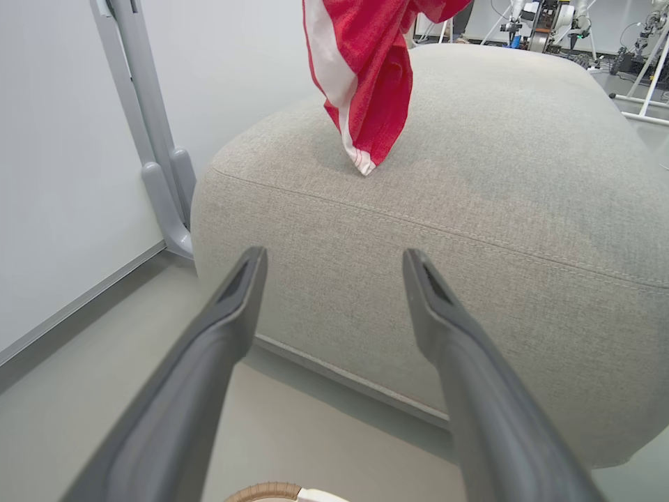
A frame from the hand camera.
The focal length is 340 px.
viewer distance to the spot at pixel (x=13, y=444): 43 centimeters
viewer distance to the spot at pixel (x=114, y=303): 63 centimeters
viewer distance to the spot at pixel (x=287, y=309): 38 centimeters
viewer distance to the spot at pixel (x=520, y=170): 32 centimeters
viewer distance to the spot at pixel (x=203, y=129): 68 centimeters
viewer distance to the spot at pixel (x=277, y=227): 34 centimeters
